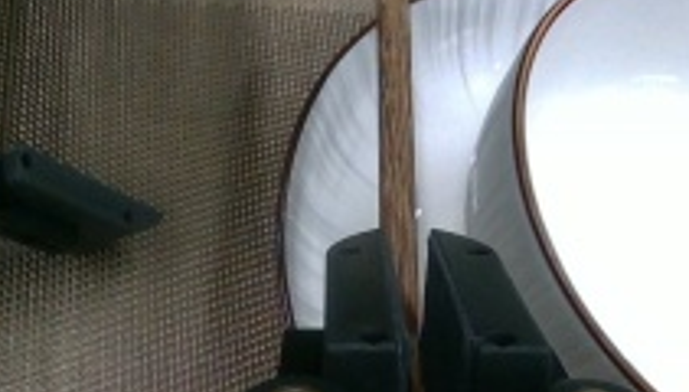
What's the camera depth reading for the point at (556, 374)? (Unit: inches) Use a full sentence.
As far as I can tell, the point at (556, 374) is 3.0 inches from the camera.
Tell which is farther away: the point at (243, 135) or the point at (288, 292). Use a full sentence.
As for the point at (243, 135) and the point at (288, 292), the farther away is the point at (243, 135).
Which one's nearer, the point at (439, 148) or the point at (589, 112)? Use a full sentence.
Depth-wise, of the point at (439, 148) and the point at (589, 112), the nearer is the point at (589, 112).
